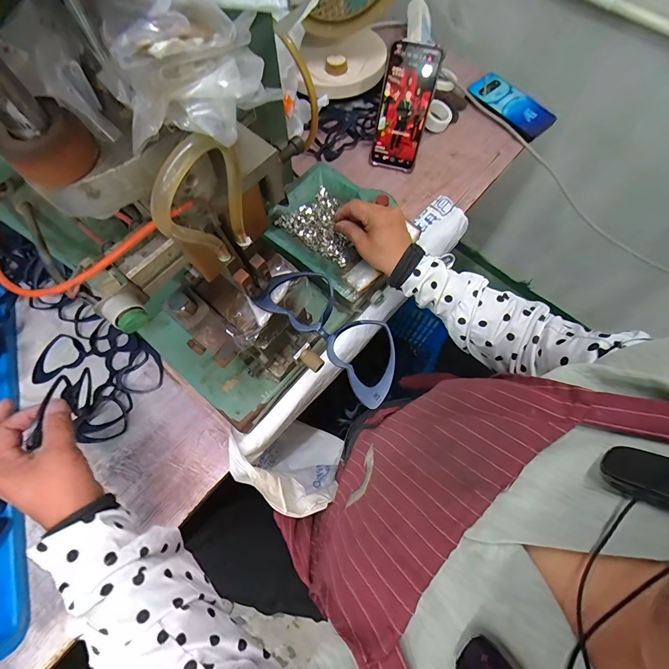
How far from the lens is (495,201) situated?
1.060 metres

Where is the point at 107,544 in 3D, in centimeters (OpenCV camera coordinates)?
(-18.9, 17.4, 28.0)

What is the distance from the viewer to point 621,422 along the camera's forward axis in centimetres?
21.0

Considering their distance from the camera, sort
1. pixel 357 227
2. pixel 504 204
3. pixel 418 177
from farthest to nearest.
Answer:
pixel 504 204 → pixel 418 177 → pixel 357 227

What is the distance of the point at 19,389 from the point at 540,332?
67.0 centimetres

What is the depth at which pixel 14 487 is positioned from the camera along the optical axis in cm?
27.4

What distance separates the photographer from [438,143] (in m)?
0.615

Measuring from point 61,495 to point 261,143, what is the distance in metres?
0.320

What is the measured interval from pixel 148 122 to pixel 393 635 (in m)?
0.289

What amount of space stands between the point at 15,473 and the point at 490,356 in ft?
1.621

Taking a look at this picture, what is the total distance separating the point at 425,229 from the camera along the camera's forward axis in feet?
1.826

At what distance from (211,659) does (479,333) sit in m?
0.406

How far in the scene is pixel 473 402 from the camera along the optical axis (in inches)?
11.49

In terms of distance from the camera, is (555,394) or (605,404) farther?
(555,394)

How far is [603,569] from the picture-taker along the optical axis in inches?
6.53

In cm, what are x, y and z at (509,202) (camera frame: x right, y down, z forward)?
(53.9, -40.6, 103.3)

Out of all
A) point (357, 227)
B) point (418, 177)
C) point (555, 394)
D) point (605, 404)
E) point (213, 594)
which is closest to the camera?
point (605, 404)

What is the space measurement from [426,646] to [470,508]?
0.259 ft

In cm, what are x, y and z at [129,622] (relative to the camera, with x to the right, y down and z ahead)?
(-15.6, 21.9, 25.6)

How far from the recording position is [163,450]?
1.449 feet

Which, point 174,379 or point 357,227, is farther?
point 174,379

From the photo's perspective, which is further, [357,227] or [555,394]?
[357,227]

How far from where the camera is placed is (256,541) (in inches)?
20.31
